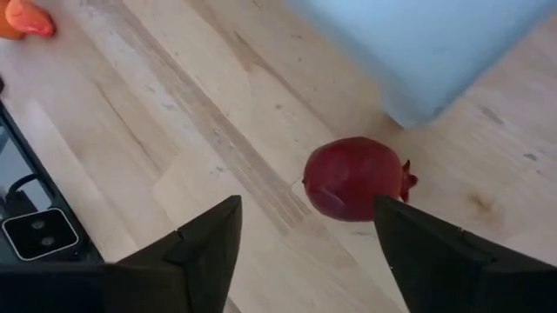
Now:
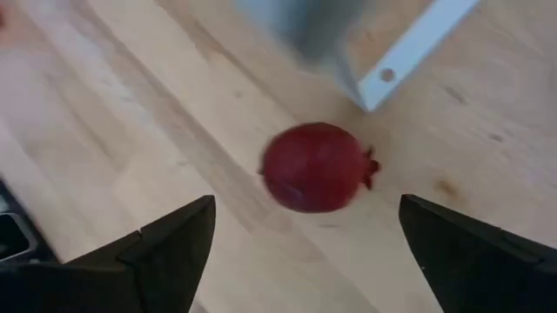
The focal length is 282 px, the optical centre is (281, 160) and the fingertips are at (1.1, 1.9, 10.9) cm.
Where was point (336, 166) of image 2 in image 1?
[377, 179]
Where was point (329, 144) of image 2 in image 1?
[370, 157]
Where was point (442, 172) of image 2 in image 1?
[475, 187]
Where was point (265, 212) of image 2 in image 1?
[300, 218]
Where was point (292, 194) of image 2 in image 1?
[335, 202]
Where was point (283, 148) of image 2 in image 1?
[326, 158]
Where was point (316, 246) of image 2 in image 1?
[348, 252]
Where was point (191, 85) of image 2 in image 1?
[232, 96]
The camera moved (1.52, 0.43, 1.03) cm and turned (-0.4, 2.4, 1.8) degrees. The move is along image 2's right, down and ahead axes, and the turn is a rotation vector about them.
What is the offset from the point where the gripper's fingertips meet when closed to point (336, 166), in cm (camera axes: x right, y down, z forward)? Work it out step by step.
Same point in image 1: (377, 179)
Lens distortion: small
Corrected for the turn = (377, 179) rotated by (0.4, -2.4, -1.8) degrees = (364, 174)
Disparity in x = 364 - 336 = 28 px
Pixels from centre = 364 - 281 = 83 px
Depth = (focal length × move right - pixels from centre × move ahead) / disparity = (282 × 1.52 - 83 × 1.03) / 28 = (428.64 - 85.49) / 28 = 343.15 / 28 = 12.3 cm
Right of the camera = (x - centre x) × depth / focal length = (336 - 281) × 12.3 / 282 = 2.4 cm
Down from the camera = (y - centre y) × depth / focal length = (166 - 160) × 12.3 / 282 = 0.3 cm
Offset = (right, down, depth) - fingertips = (2.4, 0.3, 12.3) - (1.1, 1.9, 10.9) = (1.3, -1.6, 1.4) cm
If I closed now, would that point be between the fingertips? no
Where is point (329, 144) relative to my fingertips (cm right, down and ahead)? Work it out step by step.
Same point in image 1: (370, 157)
Lens distortion: small
Corrected for the turn = (370, 157) rotated by (0.4, -2.4, -1.8) degrees = (357, 153)
Disparity in x = 357 - 329 = 28 px
Pixels from centre = 357 - 281 = 76 px
Depth = (focal length × move right - pixels from centre × move ahead) / disparity = (282 × 1.52 - 76 × 1.03) / 28 = (428.64 - 78.28) / 28 = 350.36 / 28 = 12.5 cm
Right of the camera = (x - centre x) × depth / focal length = (329 - 281) × 12.5 / 282 = 2.1 cm
Down from the camera = (y - centre y) × depth / focal length = (144 - 160) × 12.5 / 282 = -0.7 cm
Offset = (right, down, depth) - fingertips = (2.1, -0.7, 12.5) - (1.1, 1.9, 10.9) = (1.0, -2.6, 1.6) cm
If I closed now, would that point be between the fingertips? no
